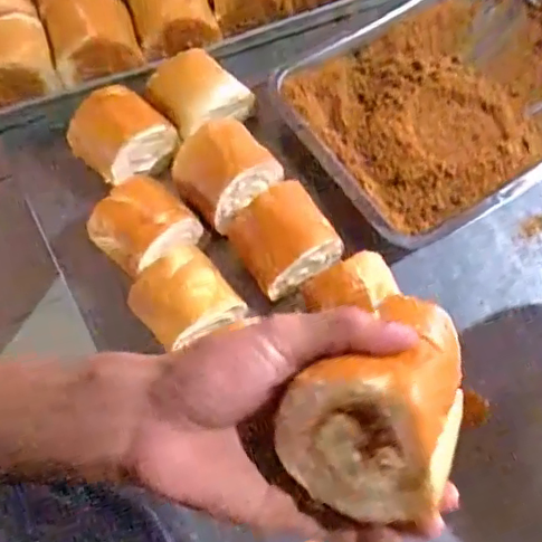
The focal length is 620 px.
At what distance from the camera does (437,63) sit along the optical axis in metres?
0.660

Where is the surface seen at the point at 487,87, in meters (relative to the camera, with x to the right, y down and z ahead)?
(0.225, -0.190, 0.643)

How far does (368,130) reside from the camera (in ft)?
2.073

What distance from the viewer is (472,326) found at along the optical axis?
573 millimetres

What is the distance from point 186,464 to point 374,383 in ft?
0.288

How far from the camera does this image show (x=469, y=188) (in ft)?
1.944

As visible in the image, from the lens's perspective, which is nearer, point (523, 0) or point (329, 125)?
point (329, 125)

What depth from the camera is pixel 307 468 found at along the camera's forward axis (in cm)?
27.4

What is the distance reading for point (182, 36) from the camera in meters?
0.675

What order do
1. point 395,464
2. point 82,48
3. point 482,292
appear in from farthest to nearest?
point 82,48 → point 482,292 → point 395,464

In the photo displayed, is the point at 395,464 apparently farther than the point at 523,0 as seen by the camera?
No

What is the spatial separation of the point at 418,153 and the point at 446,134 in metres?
0.038

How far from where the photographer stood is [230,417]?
27.1 cm

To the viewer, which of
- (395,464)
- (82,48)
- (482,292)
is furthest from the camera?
(82,48)

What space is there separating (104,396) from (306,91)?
0.466 metres

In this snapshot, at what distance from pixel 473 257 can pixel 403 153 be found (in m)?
0.124

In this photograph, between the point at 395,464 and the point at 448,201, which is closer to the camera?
the point at 395,464

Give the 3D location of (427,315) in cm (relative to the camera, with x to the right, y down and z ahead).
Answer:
(7.4, 2.1, 28.8)

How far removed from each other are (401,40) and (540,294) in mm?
321

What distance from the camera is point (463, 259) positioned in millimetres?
593

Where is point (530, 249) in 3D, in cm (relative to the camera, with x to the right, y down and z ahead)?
(25.5, -2.1, 59.8)

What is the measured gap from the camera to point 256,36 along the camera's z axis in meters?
0.718

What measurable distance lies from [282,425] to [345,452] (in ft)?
0.098
